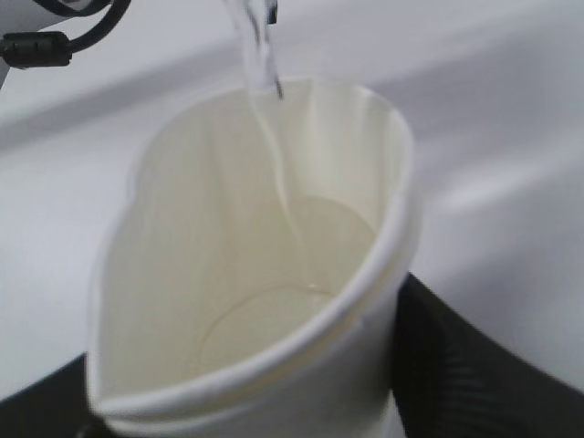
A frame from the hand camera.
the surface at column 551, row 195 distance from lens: 23.0 cm
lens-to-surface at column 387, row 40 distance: 38.6 cm
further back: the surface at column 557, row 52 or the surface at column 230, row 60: the surface at column 230, row 60
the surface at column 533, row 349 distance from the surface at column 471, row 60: 22.7 cm
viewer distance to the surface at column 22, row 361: 23.4 cm
